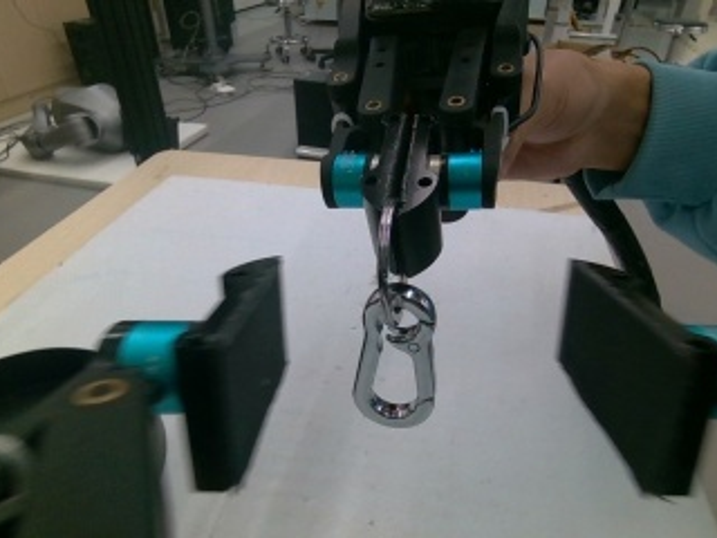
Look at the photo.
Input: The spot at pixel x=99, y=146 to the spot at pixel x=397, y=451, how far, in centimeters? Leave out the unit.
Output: 224.4
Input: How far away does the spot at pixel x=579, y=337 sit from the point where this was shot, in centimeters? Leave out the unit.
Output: 9.5
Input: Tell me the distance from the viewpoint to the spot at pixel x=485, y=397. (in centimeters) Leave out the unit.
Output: 32.6
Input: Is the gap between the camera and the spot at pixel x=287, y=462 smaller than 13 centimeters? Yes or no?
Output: no
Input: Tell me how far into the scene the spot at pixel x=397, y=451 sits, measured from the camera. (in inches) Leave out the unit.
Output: 11.5
